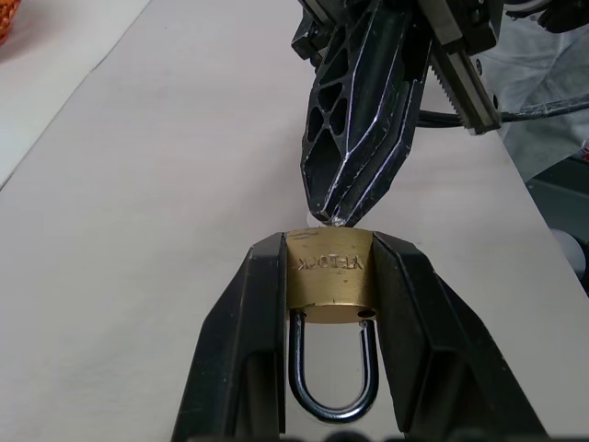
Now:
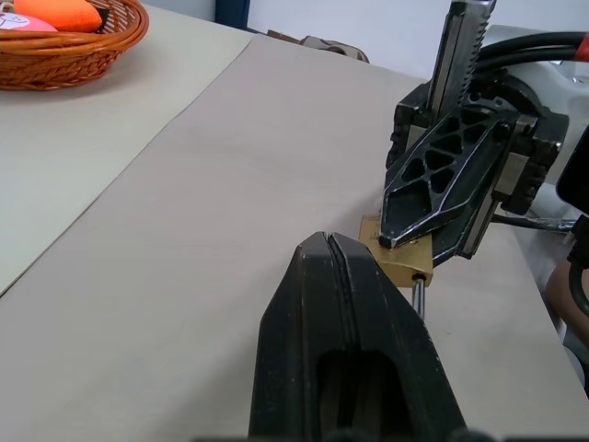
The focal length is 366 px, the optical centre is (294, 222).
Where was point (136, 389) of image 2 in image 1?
[76, 368]
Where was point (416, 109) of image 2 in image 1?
moved
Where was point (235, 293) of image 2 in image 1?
[178, 246]
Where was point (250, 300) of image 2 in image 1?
[196, 251]
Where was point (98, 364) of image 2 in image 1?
[31, 350]
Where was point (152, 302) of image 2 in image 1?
[86, 274]
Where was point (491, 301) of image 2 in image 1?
[470, 200]
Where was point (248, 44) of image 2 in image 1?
out of view
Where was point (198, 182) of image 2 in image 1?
[128, 137]
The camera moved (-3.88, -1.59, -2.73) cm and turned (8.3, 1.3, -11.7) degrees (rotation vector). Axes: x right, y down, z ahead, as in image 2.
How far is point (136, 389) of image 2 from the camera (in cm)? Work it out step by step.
Match in image 1: (76, 368)
Lens distortion: small
With the camera's turn undone = (76, 368) rotated by (-8.3, -1.3, 11.7) degrees = (17, 382)
Shift in x = 17 - 136 = -119 px
Pixels from centre = 17 - 294 = -277 px
Depth = (focal length * move right - pixels from centre * move ahead) / shift = (366 * (-3.88) - (-277) * (-2.73)) / (-119) = (-1420.08 - 756.21) / (-119) = -2176.29 / (-119) = 18.3 cm
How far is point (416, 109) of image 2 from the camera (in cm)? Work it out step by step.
Match in image 1: it moved, so can't triangulate
Depth ~ 14.5 cm
